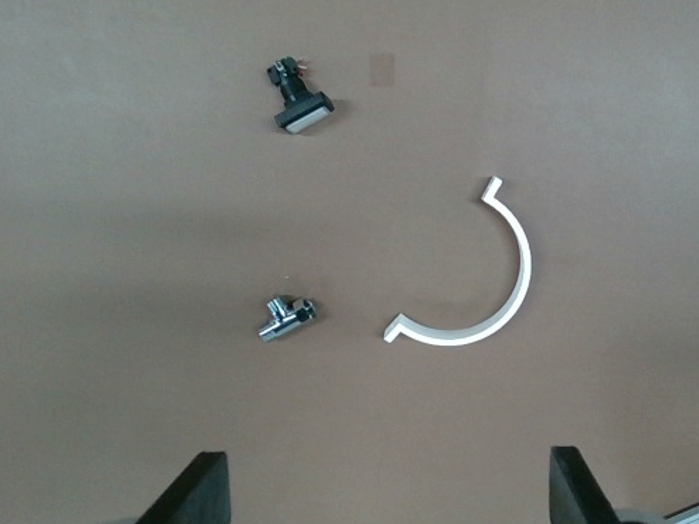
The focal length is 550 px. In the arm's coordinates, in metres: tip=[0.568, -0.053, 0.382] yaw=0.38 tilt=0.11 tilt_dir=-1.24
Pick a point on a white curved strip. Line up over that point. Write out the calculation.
White curved strip: at (522, 270)
Where the gripper would land: (417, 243)
Gap right in the image ≈ 0.103 m
Gap up in the image ≈ -0.028 m
Image right, in the arm's axes = (cos(yaw), sin(yaw)) = (cos(0.38), sin(0.38)) = (0.929, 0.371)
Image up, in the arm's axes = (-sin(yaw), cos(yaw)) = (-0.371, 0.929)
Move = gap right * image right + gap up * image up = 0.103 * (0.929, 0.371) + (-0.028) * (-0.371, 0.929) = (0.106, 0.012) m
Target = tip + move = (0.568, -0.053) + (0.106, 0.012) = (0.674, -0.041) m
Length of the move = sqrt(0.106^2 + 0.012^2) = 0.107 m
Lined up before the move (within 0.02 m)? 0.107 >= 0.02, so no
